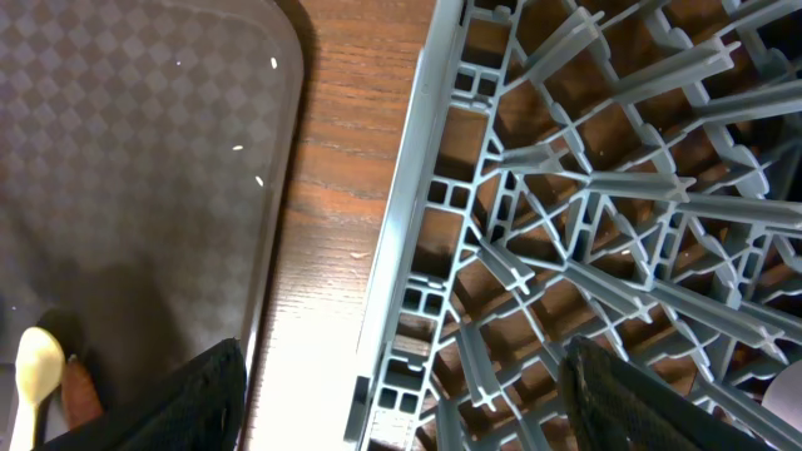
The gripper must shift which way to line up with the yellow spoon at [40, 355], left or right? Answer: Looks like left.
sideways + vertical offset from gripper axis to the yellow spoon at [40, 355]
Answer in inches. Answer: You'd move 9.6 inches left and 4.9 inches down.
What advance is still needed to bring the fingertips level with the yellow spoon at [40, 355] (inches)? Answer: I'd say 5.4 inches.
